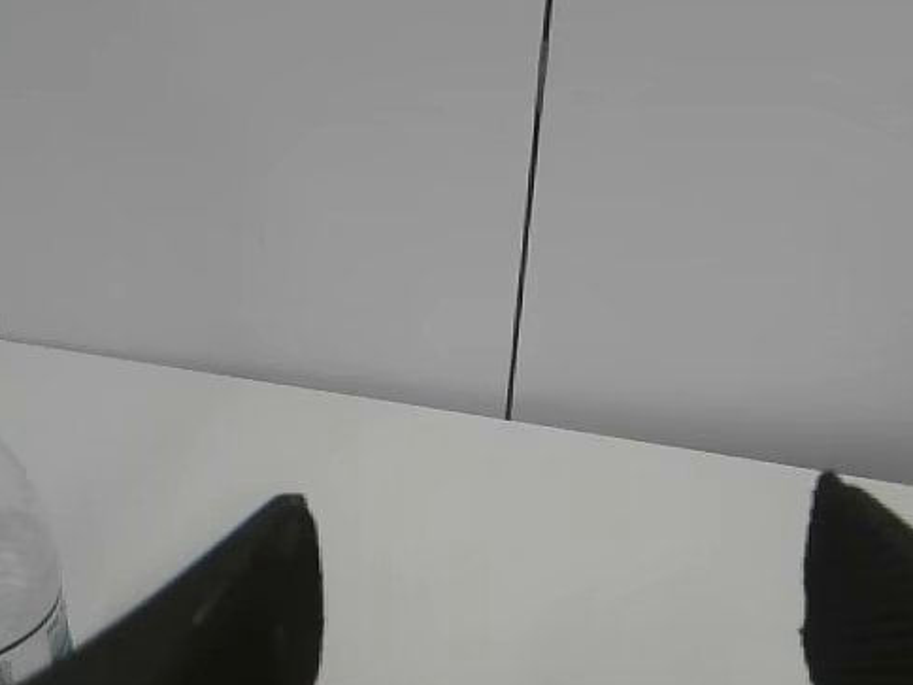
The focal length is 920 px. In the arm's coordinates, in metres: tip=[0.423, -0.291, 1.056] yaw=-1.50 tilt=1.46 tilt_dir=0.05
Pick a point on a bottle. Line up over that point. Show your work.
Bottle: pixel (4, 580)
Where the gripper would land: below the image
Offset right in the image ≈ -0.165 m
Offset up in the image ≈ 0.152 m
Image right, in the arm's axes = (cos(yaw), sin(yaw)) = (cos(-1.50), sin(-1.50)) = (0.071, -0.997)
Image up, in the arm's axes = (-sin(yaw), cos(yaw)) = (0.997, 0.071)
Move = offset right × image right + offset up × image up = -0.165 × (0.071, -0.997) + 0.152 × (0.997, 0.071) = (0.140, 0.175) m
Target = tip + move = (0.423, -0.291) + (0.140, 0.175) = (0.563, -0.116) m
Distance to move = √(0.140² + 0.175²) = 0.224 m
Already lined up (within 0.02 m)? 0.224 ≥ 0.02, so no
